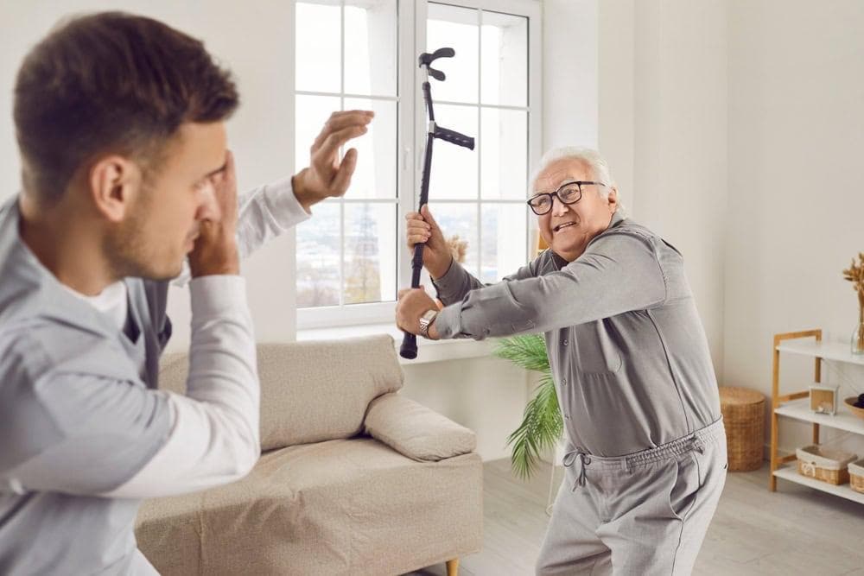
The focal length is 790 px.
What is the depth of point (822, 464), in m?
3.658
